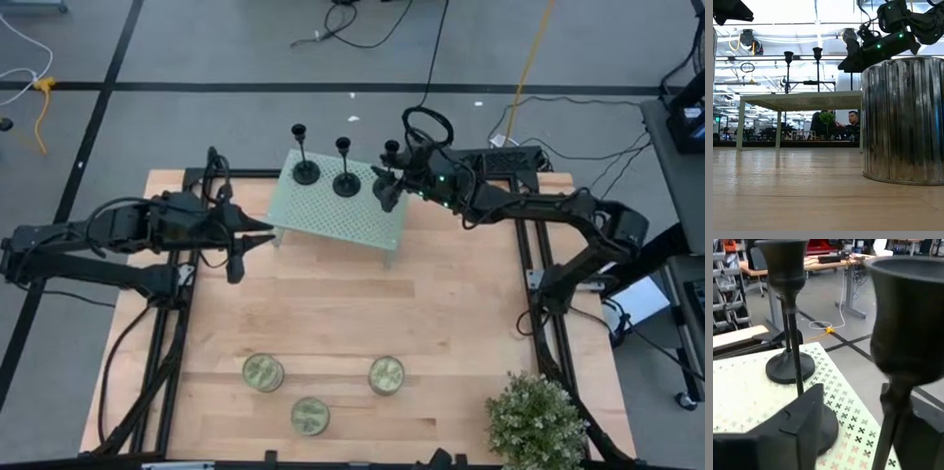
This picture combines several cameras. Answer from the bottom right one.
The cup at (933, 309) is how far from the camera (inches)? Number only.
2.4

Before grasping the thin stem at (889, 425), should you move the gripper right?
yes

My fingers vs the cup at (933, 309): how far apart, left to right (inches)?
right 0.8

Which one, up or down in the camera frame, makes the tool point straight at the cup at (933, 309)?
up

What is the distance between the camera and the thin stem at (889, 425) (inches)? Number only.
3.4

